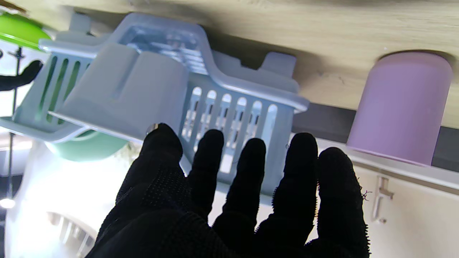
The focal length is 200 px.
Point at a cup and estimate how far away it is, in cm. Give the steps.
Pixel: (400, 108)
Edge pixels: (387, 158), (414, 50)
Span in the image = √((414 - 387)² + (158 - 50)²) = 111 px
Physical span ≈ 10.6 cm
Depth = focal length · physical span / span in the image = 200 · 10.6 / 111 = 19.1 cm
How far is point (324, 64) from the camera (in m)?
0.267
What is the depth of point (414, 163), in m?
0.173
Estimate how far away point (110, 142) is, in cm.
28.6
